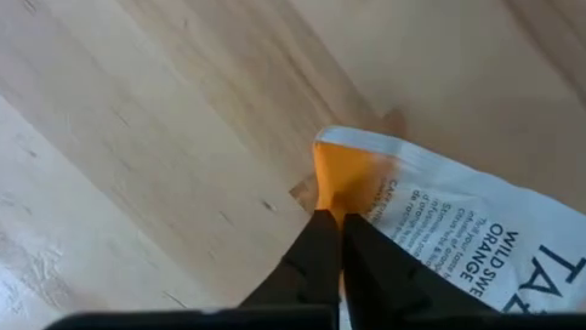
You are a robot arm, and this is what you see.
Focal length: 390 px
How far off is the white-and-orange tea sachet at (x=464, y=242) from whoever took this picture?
0.116 m.
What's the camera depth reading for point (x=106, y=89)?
0.119 m.
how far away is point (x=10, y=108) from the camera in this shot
0.122 m.
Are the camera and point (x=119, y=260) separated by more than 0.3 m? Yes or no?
No.
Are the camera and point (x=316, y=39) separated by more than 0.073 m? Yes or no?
Yes.
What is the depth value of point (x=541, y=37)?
0.106 m.
